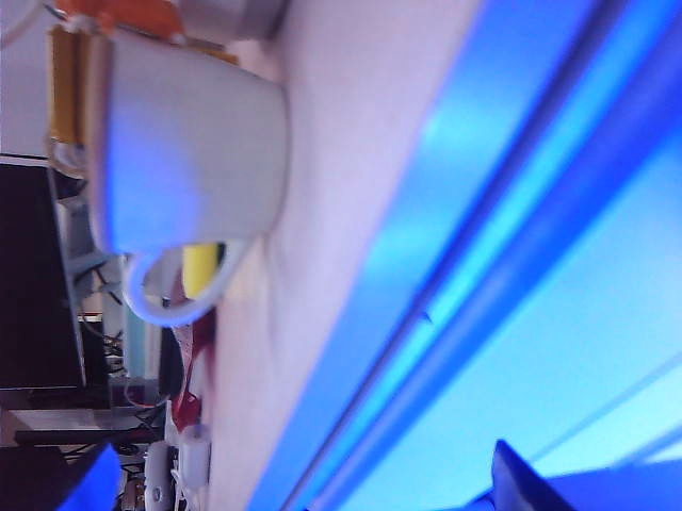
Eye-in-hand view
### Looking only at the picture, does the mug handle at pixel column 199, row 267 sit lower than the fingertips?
No.

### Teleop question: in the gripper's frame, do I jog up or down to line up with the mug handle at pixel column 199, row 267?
Down.

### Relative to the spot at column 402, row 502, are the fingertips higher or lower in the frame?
Higher.

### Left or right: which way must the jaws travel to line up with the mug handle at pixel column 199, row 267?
Left.

